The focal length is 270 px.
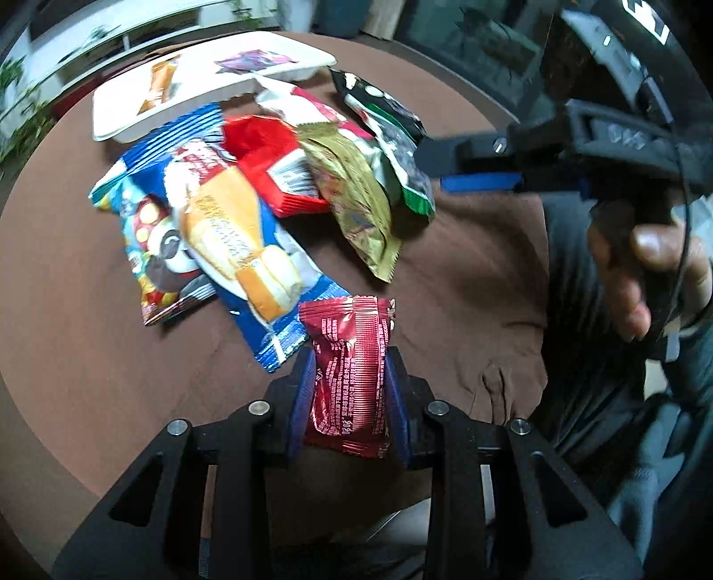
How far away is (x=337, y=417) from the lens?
0.354 feet

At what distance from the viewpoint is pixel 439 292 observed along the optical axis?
22.3 cm

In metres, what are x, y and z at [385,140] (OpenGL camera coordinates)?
(0.028, 0.117, -0.197)

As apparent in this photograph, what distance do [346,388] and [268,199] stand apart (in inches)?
4.51

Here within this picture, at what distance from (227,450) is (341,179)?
0.502 ft

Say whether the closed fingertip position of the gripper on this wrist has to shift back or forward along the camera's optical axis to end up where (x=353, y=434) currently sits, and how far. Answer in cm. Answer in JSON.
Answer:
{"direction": "back", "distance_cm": 2.5}

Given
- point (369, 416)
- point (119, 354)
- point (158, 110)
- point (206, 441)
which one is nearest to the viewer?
point (206, 441)

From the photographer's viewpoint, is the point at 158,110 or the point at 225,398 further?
the point at 158,110

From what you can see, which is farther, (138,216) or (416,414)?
(138,216)

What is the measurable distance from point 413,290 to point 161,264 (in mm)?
186

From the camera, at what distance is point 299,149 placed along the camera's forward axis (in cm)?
16.5

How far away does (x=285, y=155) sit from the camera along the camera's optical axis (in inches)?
6.55

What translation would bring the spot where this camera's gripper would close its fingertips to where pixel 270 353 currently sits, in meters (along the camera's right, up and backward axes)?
(-0.048, -0.005, -0.030)

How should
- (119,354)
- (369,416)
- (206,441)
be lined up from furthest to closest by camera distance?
(119,354) → (369,416) → (206,441)

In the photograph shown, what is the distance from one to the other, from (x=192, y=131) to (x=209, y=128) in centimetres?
1.1

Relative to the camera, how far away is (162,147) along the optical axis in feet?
0.42

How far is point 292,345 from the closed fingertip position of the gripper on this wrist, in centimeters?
4.9

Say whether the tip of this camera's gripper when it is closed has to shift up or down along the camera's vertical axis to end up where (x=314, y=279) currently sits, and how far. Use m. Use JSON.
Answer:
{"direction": "up", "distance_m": 0.040}

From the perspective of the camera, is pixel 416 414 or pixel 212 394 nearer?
pixel 416 414

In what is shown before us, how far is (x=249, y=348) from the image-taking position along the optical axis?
17.3 cm

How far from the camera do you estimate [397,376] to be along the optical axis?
0.322 ft

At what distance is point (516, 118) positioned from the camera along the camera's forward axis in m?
1.85

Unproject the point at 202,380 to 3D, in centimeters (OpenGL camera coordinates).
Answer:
(-9.6, -6.1, -15.6)

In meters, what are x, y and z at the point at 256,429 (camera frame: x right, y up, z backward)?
(-0.027, -0.040, -0.068)

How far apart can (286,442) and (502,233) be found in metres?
0.30

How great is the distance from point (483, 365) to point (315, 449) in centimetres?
14.3

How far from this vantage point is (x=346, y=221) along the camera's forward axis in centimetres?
18.0
